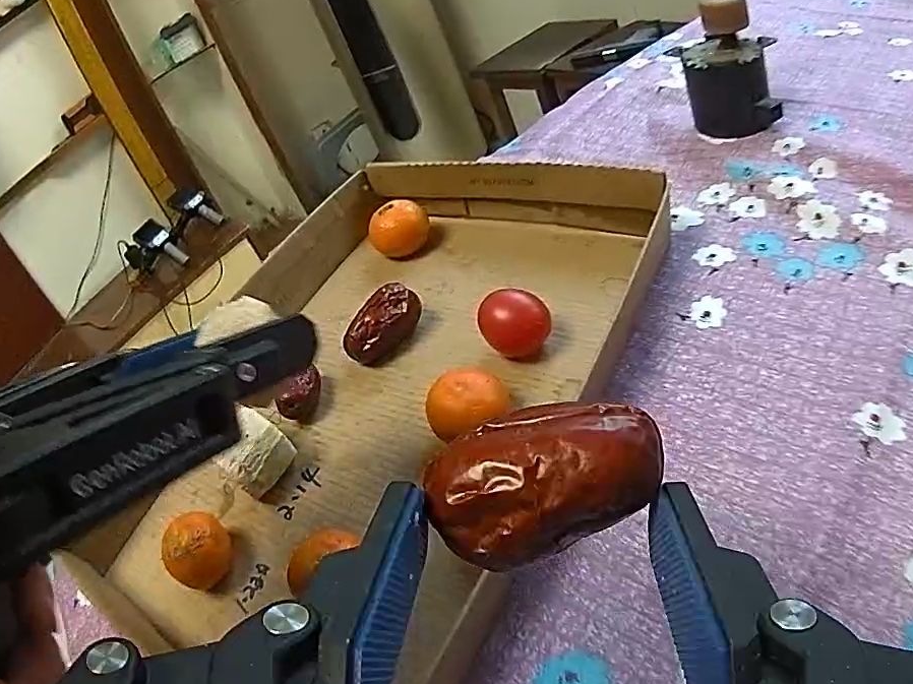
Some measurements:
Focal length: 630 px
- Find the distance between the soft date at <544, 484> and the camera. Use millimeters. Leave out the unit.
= 112
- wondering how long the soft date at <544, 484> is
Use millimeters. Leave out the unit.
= 48
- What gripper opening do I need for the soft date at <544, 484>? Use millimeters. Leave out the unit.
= 29
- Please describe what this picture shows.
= A gripper holds a wrinkled reddish-brown date above a floral-patterned cloth and a shallow box containing several fruits, while another dark gripper arm extends from the left.
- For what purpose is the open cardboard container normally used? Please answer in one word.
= Storage
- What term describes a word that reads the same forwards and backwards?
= A palindrome
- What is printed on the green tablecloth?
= Flowers, but the cloth is purple.
